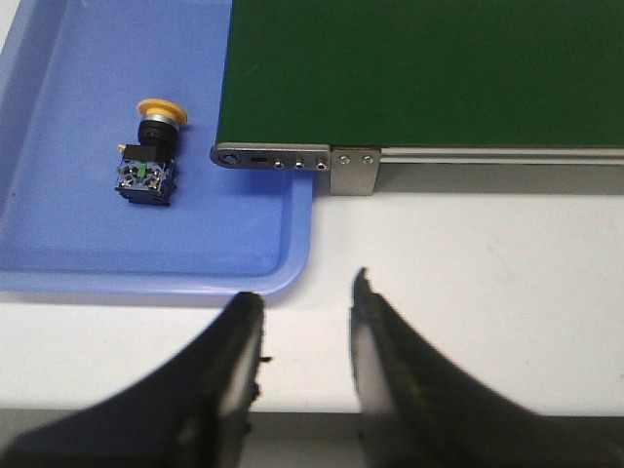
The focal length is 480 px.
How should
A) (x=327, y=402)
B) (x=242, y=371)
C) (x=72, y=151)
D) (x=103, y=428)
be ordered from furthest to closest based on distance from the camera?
1. (x=72, y=151)
2. (x=327, y=402)
3. (x=242, y=371)
4. (x=103, y=428)

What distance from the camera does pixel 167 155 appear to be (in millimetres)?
362

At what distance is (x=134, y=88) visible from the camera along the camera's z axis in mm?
412

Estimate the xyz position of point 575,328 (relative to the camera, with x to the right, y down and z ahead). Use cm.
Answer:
(18.2, 8.0, 33.3)

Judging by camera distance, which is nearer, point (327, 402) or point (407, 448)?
point (407, 448)

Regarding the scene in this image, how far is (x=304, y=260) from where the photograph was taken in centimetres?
32.8

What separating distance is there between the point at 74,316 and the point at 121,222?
0.074 meters

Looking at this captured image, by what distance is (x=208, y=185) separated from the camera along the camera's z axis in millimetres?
376

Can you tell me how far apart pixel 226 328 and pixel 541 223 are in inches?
12.99

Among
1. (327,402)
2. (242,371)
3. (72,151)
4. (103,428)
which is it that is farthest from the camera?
(72,151)

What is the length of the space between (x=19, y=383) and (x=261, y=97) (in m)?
0.251

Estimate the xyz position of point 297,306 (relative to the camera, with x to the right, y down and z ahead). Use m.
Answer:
(-0.011, 0.067, 0.341)

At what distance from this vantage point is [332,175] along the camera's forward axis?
0.343 m

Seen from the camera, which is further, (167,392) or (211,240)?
(211,240)

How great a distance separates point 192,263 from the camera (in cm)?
35.3

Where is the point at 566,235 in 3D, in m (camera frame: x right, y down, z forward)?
(0.190, 0.017, 0.361)

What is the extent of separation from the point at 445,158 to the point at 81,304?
27.3 centimetres

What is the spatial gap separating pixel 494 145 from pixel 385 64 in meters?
0.094

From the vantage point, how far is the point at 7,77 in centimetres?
38.4

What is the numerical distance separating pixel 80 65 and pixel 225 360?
41.6cm

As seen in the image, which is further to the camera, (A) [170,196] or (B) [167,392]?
(A) [170,196]

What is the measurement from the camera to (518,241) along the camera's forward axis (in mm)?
359

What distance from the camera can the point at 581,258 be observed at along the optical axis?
0.353m
